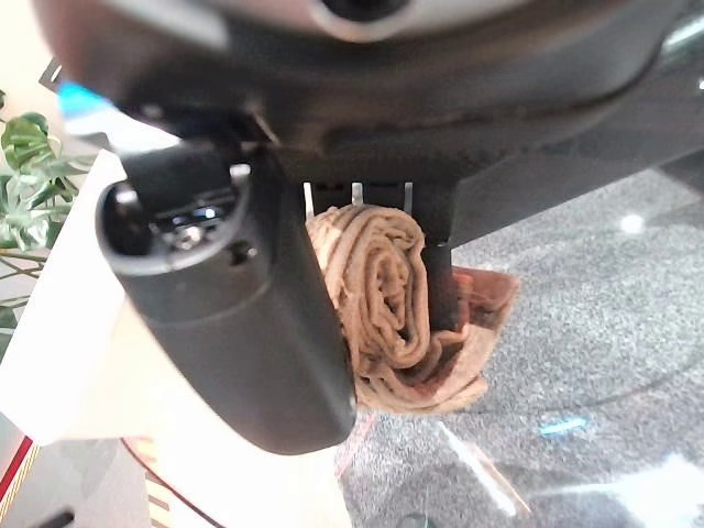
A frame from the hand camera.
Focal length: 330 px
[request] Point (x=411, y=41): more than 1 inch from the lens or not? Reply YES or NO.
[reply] YES
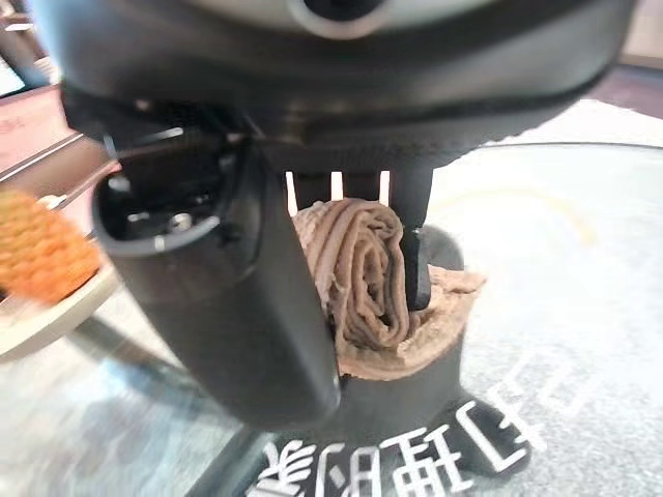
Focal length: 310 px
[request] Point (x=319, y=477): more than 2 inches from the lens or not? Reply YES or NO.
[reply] YES
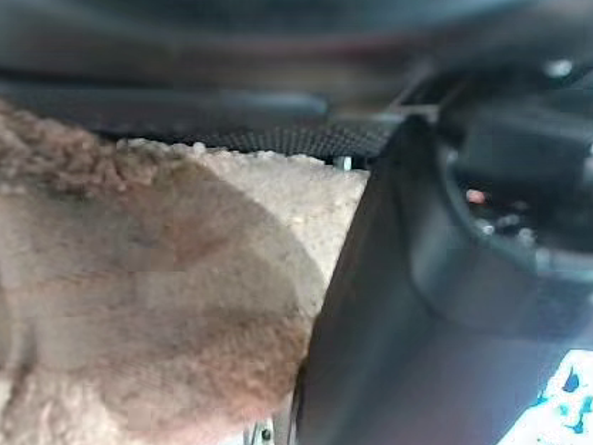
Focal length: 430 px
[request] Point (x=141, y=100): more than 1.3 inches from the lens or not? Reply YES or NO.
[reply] YES
